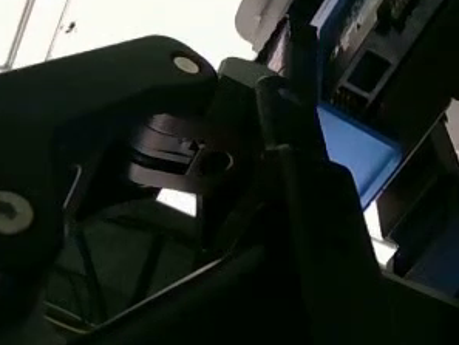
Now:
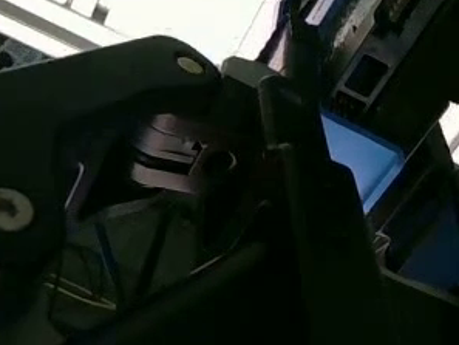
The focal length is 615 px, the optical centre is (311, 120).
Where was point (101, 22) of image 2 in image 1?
hidden
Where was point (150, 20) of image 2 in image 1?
hidden
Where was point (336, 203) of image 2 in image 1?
on the gripper
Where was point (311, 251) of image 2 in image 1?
on the gripper
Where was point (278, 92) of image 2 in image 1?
on the gripper
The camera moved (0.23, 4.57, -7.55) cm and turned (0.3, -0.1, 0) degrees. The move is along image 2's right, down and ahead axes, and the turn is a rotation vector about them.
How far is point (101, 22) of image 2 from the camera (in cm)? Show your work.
Match in image 1: hidden, so can't triangulate
Depth: about 37.6 cm
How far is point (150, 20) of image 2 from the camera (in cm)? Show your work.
Match in image 1: hidden, so can't triangulate
Depth: about 37.4 cm
